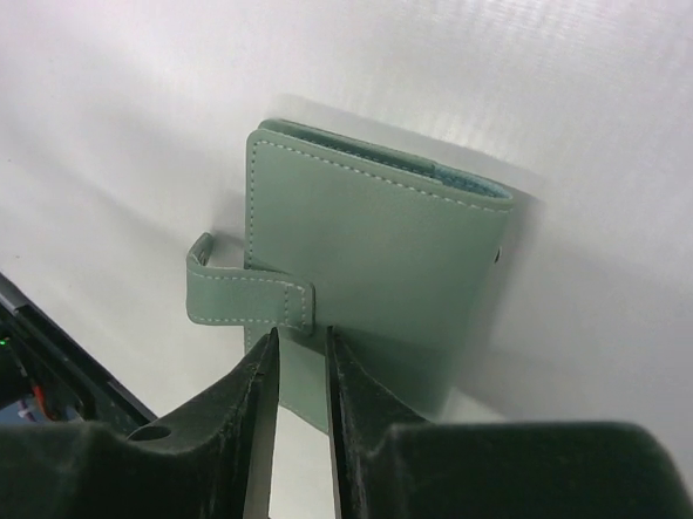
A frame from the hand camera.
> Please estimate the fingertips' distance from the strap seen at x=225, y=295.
approx 2.9 centimetres
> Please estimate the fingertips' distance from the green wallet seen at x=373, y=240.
approx 4.5 centimetres
